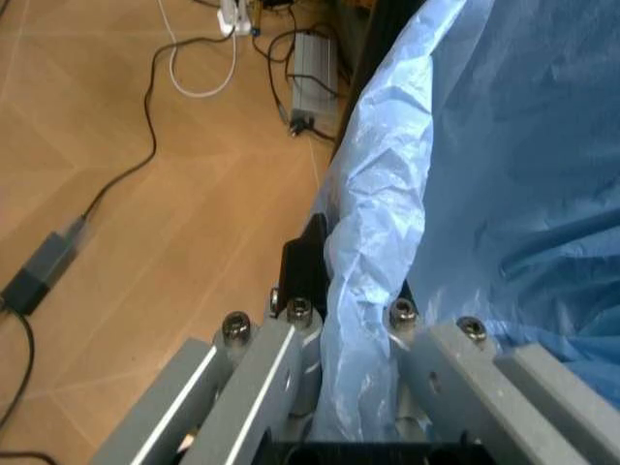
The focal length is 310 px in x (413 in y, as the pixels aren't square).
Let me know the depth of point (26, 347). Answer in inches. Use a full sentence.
The range from the camera to point (26, 347) is 23.9 inches.
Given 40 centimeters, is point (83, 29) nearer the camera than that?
No.
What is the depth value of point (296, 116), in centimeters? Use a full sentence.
Point (296, 116) sits 90.8 centimeters from the camera.
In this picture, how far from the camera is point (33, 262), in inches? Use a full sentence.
The distance from the camera to point (33, 262) is 25.3 inches.
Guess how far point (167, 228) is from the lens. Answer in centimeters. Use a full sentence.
Measured from the camera, point (167, 228) is 74.5 centimeters away.
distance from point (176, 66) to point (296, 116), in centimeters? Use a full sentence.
The real-world distance between point (176, 66) and point (296, 116) is approximately 38.8 centimeters.
